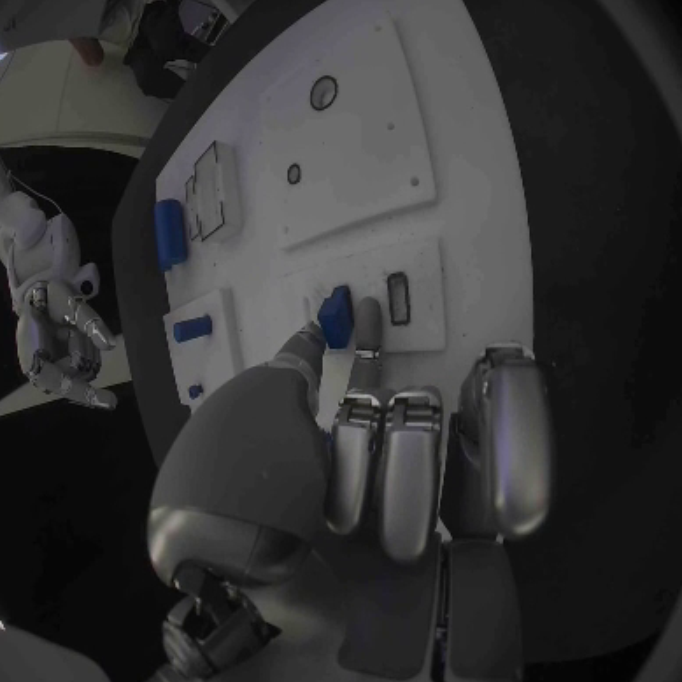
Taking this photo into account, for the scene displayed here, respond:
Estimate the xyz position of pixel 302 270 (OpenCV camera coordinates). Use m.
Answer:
(-0.027, -0.039, 0.162)

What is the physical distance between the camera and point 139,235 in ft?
1.043

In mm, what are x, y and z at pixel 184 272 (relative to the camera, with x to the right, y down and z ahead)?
(-187, -71, 245)

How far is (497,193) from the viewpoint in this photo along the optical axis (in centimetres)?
10.9

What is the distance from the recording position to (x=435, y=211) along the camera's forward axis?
0.125 metres

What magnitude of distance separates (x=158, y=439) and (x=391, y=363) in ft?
1.834

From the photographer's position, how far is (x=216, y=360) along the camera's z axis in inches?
8.67

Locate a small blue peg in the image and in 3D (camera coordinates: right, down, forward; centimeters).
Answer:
[339, 314], at (-0.1, -1.2, 13.4)

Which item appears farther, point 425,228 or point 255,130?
point 255,130

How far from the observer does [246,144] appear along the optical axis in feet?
0.573

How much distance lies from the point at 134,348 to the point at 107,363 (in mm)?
978

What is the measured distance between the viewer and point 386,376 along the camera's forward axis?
0.157 m

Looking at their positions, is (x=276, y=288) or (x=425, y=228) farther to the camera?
(x=276, y=288)

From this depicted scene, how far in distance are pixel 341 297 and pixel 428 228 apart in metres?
0.061

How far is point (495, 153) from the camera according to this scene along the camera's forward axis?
104 mm

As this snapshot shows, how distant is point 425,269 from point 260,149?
155 millimetres

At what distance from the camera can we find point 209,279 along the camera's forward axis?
22.4 centimetres

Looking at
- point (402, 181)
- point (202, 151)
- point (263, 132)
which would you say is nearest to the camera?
point (402, 181)
